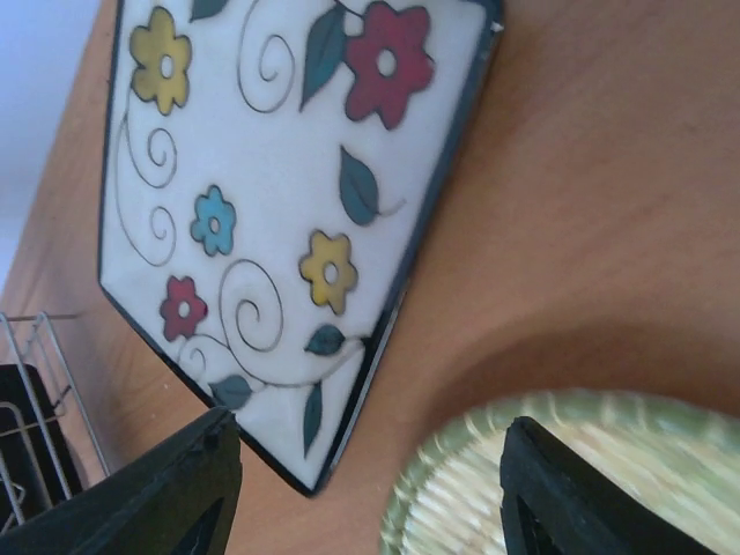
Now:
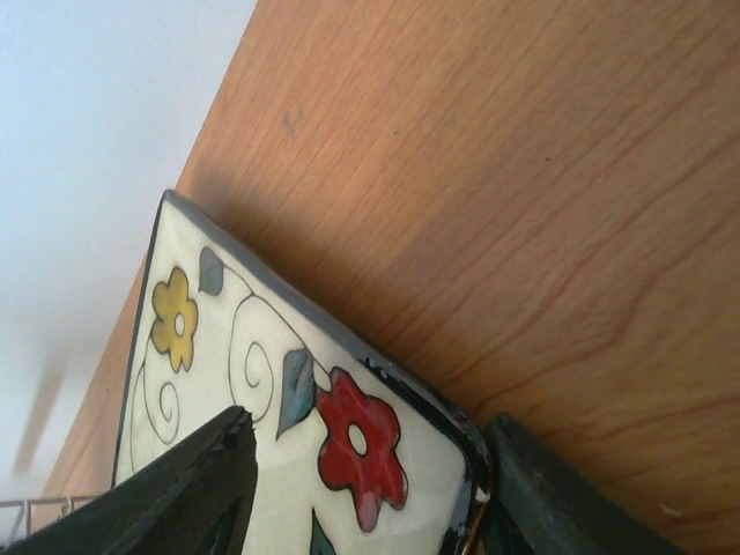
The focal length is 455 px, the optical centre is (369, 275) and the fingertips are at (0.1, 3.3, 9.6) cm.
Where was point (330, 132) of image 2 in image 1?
out of view
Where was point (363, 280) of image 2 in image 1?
out of view
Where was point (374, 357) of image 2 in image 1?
out of view
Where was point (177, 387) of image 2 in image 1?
[170, 129]
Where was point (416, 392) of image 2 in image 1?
out of view
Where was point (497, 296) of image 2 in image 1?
out of view
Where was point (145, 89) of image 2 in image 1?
out of view
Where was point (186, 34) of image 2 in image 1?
out of view
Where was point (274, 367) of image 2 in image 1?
[296, 47]
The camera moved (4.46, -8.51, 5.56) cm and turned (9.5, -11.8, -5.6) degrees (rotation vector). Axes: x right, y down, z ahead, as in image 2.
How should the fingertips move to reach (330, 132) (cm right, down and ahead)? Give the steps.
In image 1: out of view, so can't triangulate
Depth by eye: about 14.3 cm
Right of the camera = (x - centre x) * depth / focal length = (330 - 369) * 14.3 / 455 = -1.2 cm
Down from the camera = (y - centre y) * depth / focal length = (132 - 275) * 14.3 / 455 = -4.5 cm
From the fingertips = (right, down, depth) - fingertips = (-1.2, -4.5, 14.3) - (0.1, 3.3, 9.6) = (-1.3, -7.8, 4.7) cm
Between the fingers? no
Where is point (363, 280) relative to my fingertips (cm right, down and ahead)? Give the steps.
In image 1: out of view, so can't triangulate
Depth by eye: about 12.8 cm
Right of the camera = (x - centre x) * depth / focal length = (363 - 369) * 12.8 / 455 = -0.2 cm
Down from the camera = (y - centre y) * depth / focal length = (280 - 275) * 12.8 / 455 = 0.1 cm
From the fingertips = (right, down, depth) - fingertips = (-0.2, 0.1, 12.8) - (0.1, 3.3, 9.6) = (-0.3, -3.2, 3.2) cm
Between the fingers? no
